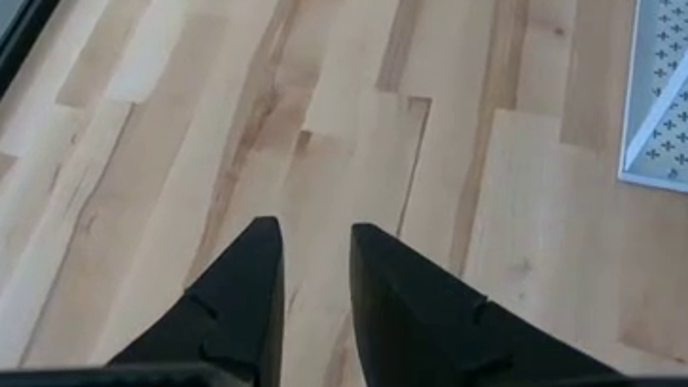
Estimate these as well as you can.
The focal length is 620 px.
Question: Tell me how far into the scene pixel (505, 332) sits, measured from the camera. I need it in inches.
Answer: Around 2.8 in

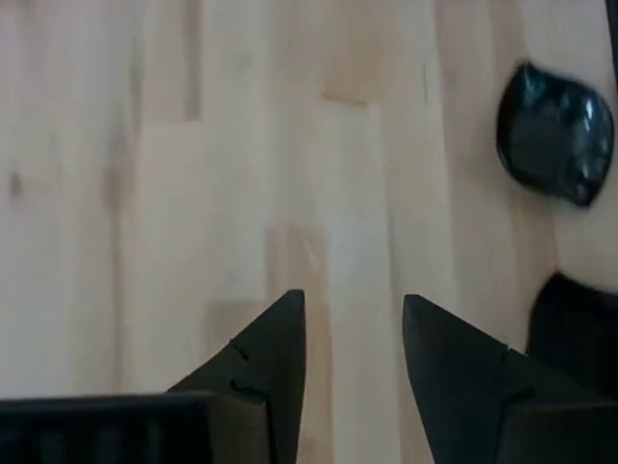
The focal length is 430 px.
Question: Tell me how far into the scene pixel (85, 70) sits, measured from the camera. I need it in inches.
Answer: Around 12.3 in

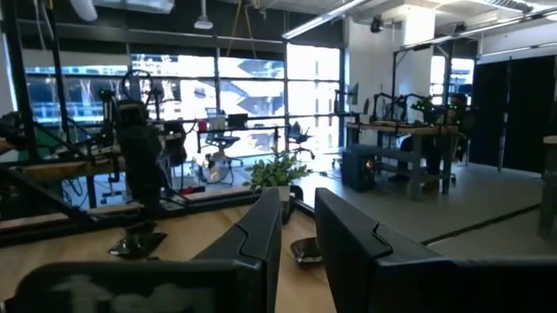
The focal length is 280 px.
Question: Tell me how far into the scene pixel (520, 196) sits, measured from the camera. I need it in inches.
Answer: Around 132.4 in

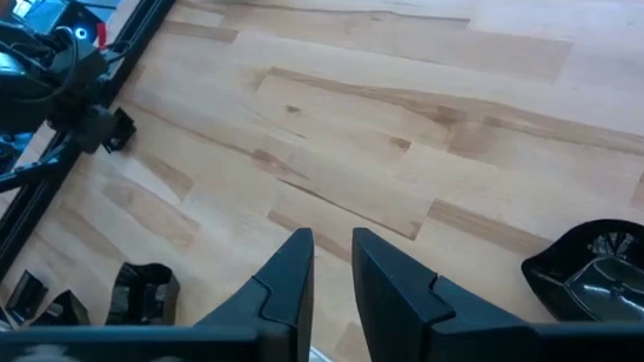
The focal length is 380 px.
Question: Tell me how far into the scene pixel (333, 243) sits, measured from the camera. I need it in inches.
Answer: Around 14.7 in

